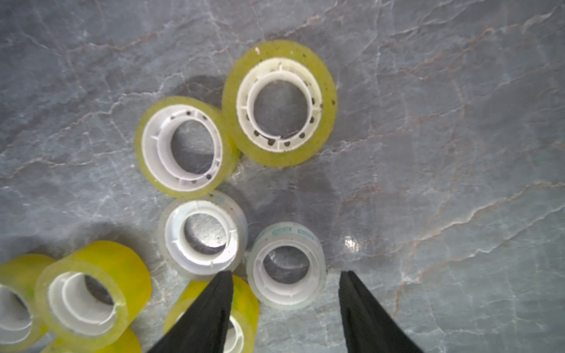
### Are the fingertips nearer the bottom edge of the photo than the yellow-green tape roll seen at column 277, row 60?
Yes

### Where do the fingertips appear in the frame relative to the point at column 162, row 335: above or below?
Above

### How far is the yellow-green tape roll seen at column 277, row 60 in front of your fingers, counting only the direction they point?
About 2.9 cm

